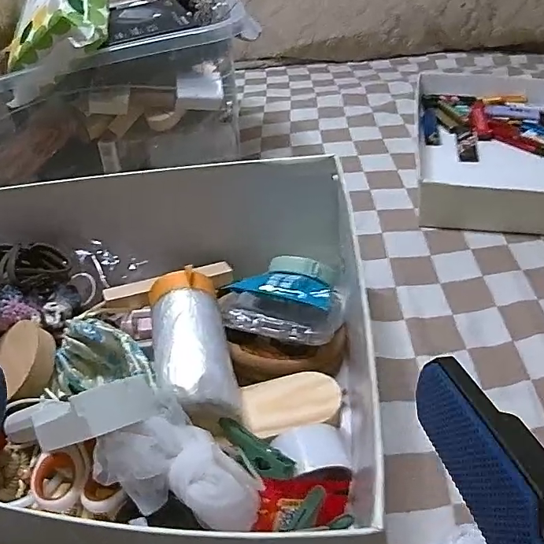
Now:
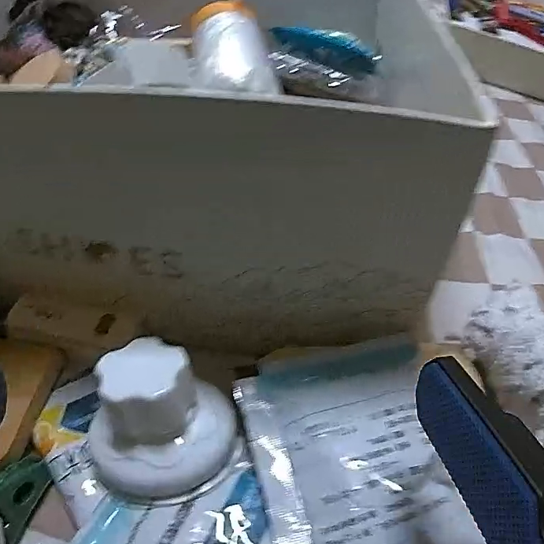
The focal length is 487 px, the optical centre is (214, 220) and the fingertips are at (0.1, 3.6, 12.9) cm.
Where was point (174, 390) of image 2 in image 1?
out of view
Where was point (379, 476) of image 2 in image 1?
out of view
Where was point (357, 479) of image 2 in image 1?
out of view
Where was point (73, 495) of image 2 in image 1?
out of view
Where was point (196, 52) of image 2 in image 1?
[155, 351]
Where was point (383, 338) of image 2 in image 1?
out of view
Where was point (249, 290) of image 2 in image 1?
out of view
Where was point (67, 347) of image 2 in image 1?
out of view
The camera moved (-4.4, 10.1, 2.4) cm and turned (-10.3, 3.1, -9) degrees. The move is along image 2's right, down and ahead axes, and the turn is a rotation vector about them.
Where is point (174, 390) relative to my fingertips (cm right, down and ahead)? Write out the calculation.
Match in image 1: out of view, so can't triangulate
Depth ≈ 13.2 cm
Right of the camera ≈ -1.1 cm
Down from the camera ≈ 4.9 cm
From the fingertips = (right, down, depth) - fingertips = (-1.1, 4.9, 13.2) - (0.1, 3.6, 12.9) = (-1.2, 1.3, 0.3) cm
Would the fingertips close on that exact spot? maybe
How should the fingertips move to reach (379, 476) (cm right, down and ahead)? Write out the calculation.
Match in image 1: out of view, so can't triangulate
Depth ≈ 12.0 cm
Right of the camera ≈ 4.8 cm
Down from the camera ≈ 7.4 cm
From the fingertips = (right, down, depth) - fingertips = (4.8, 7.4, 12.0) - (0.1, 3.6, 12.9) = (4.7, 3.8, -0.9) cm
Would the fingertips close on that exact spot? no
